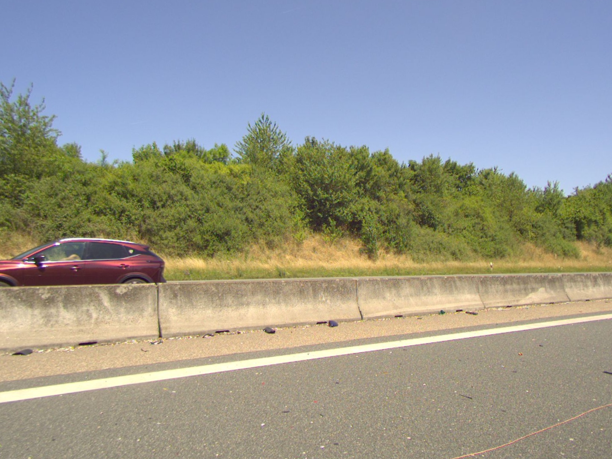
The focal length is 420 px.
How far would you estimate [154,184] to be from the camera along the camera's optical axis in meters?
28.9

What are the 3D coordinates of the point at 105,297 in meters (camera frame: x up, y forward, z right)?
(-0.97, 6.12, -2.97)

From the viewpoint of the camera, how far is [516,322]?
8247 millimetres

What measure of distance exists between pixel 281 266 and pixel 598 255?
5153 cm

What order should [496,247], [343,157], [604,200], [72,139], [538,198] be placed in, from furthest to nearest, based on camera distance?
[604,200] → [538,198] → [496,247] → [343,157] → [72,139]

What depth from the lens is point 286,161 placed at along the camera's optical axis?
40.3 metres

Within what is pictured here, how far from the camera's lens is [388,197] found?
43908 mm

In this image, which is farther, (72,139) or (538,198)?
(538,198)

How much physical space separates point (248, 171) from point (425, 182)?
2509 cm

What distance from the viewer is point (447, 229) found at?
46512 millimetres

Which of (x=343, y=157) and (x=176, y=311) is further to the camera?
(x=343, y=157)

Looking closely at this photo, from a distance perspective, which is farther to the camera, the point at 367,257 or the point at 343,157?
the point at 343,157

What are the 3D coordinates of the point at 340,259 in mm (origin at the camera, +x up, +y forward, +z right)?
(-2102, 30578, 2460)

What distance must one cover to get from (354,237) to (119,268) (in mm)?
30008

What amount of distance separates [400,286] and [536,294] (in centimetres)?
523

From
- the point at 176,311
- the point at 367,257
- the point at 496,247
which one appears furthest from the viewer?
the point at 496,247

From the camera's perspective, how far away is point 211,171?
3395 cm

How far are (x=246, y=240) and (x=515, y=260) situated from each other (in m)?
29.9

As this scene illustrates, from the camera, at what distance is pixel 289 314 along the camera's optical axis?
7.63 metres

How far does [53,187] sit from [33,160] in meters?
3.44

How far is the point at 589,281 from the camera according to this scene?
14.1 m

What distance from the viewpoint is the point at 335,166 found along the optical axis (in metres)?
37.7

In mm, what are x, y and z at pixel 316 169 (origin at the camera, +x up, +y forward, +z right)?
(4846, 36005, 868)
